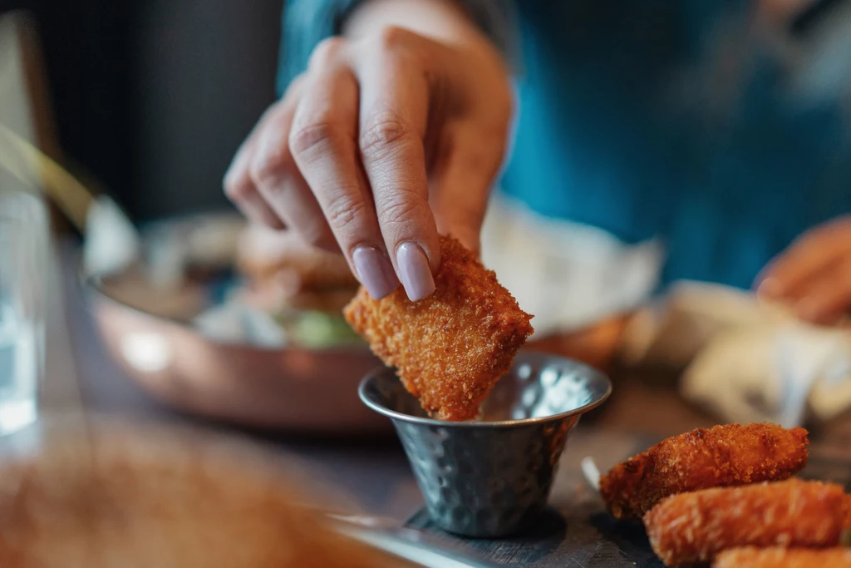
| grip width for the hammered metal cup at (492, 446) (centimetres) | 5.6 |
